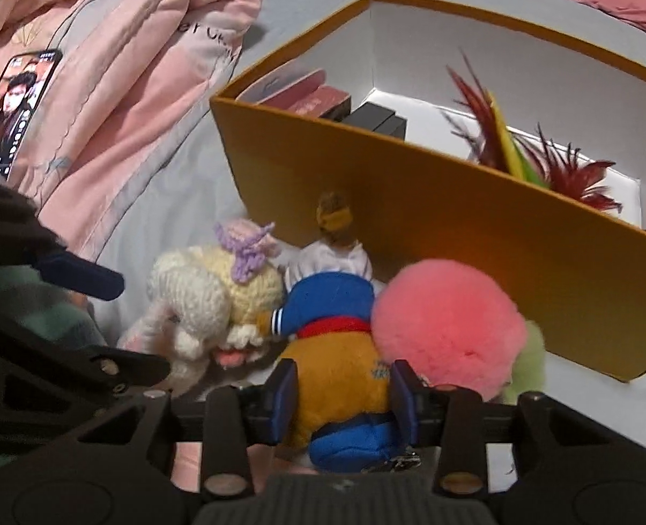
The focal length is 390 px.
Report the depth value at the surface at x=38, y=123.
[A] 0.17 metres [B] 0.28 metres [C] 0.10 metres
B

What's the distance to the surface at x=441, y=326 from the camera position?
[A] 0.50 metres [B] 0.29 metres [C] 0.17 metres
C

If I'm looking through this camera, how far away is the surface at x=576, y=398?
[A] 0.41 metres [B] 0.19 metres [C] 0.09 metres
B

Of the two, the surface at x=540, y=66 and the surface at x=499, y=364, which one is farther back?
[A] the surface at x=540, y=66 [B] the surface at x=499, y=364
A

